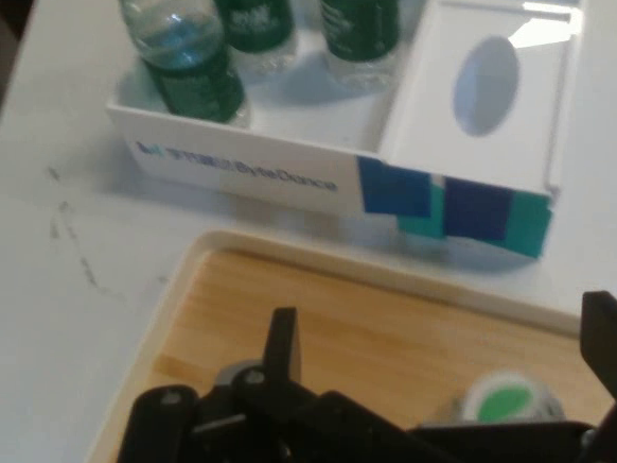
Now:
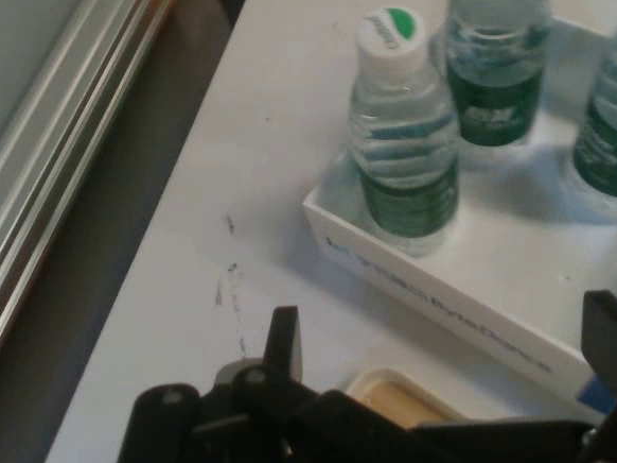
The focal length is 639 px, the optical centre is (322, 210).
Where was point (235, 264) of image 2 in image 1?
[65, 202]
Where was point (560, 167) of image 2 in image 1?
[325, 65]
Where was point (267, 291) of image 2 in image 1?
[99, 215]
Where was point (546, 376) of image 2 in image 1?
[338, 198]
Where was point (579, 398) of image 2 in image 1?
[365, 208]
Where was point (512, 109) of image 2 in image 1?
[266, 8]
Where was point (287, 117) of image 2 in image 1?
[92, 81]
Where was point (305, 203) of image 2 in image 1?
[108, 105]
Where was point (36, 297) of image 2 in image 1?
out of view
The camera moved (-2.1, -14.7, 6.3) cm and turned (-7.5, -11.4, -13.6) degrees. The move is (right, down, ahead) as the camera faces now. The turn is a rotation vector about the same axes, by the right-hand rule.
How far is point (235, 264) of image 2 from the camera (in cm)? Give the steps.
In image 1: (65, 202)
Lens distortion: small
With the camera's turn undone = (65, 202) rotated by (7.5, 11.4, 13.6) degrees = (218, 78)
Parallax in y = 78 − 264 = -186 px
Pixels from centre = 78 − 210 = -132 px
Depth = (focal length × move down − pixels from centre × move ahead) ÷ parallax = (639 × (-14.7) − (-132) × 6.3) ÷ (-186) = (-9393.3 − (-831.6)) ÷ (-186) = -8561.7 ÷ (-186) = 46.0 cm
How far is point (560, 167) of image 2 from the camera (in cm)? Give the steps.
In image 1: (325, 65)
Lens distortion: small
With the camera's turn undone = (325, 65) rotated by (7.5, 11.4, 13.6) degrees = (503, -10)
Parallax in y = -10 − 167 = -177 px
Pixels from centre = -10 − 210 = -220 px
Depth = (focal length × move down − pixels from centre × move ahead) ÷ parallax = (639 × (-14.7) − (-220) × 6.3) ÷ (-177) = (-9393.3 − (-1386)) ÷ (-177) = -8007.3 ÷ (-177) = 45.2 cm
